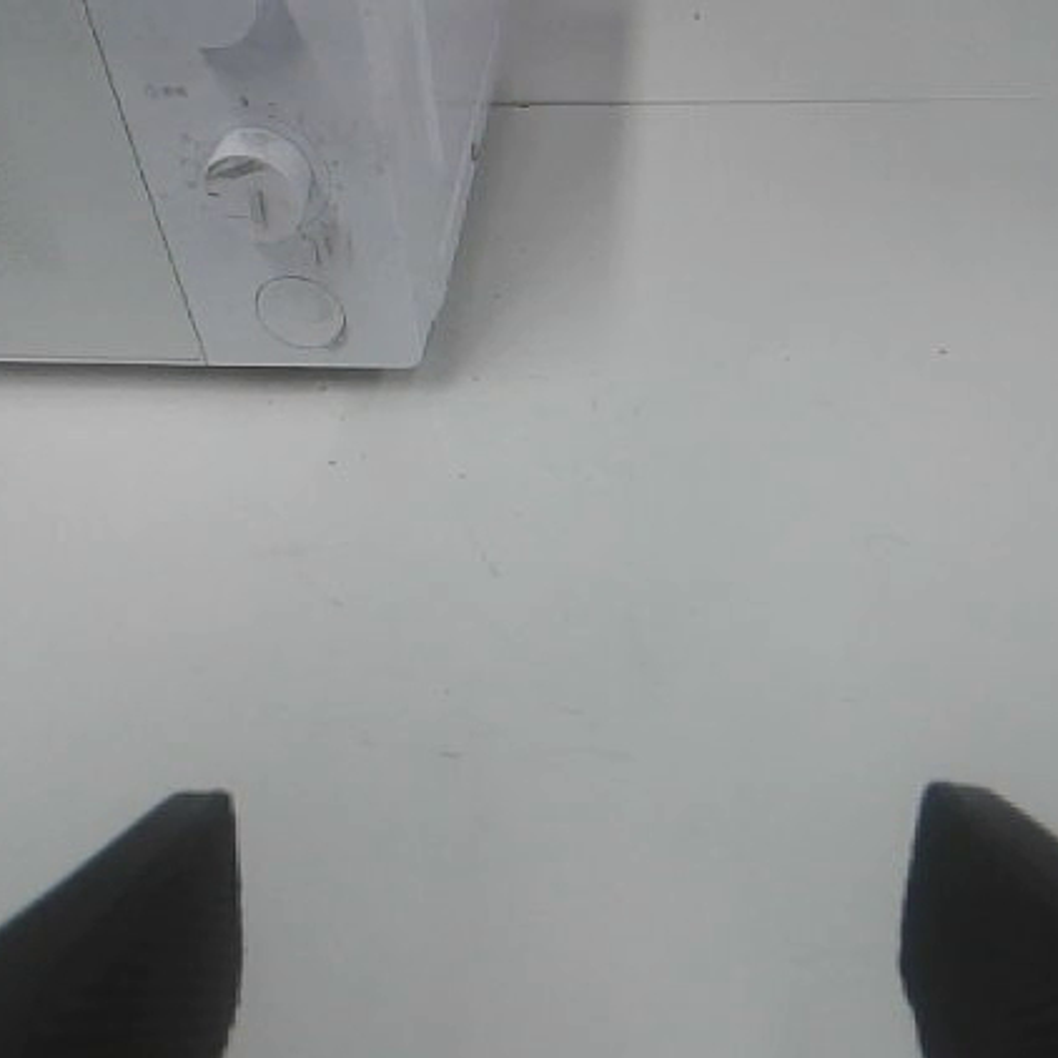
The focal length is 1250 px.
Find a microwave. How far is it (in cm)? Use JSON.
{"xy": [94, 181], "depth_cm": 47.3}
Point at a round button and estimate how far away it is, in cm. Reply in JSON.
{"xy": [299, 312], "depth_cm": 51.0}
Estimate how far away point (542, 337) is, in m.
0.564
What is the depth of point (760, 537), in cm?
47.3
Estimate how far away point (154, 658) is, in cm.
44.9
